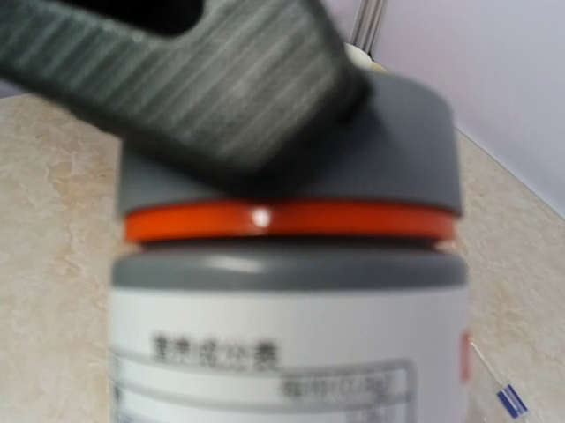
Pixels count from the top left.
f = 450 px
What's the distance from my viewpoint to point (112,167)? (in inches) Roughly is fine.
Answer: That's 19 in.
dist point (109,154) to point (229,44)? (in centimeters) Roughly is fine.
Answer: Looks like 50 cm.
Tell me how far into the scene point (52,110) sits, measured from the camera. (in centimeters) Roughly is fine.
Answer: Depth: 54 cm.
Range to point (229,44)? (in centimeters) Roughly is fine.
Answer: I'd estimate 4 cm.
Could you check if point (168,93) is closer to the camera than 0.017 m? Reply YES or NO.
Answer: NO
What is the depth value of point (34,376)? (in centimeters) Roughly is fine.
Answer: Around 30 cm.
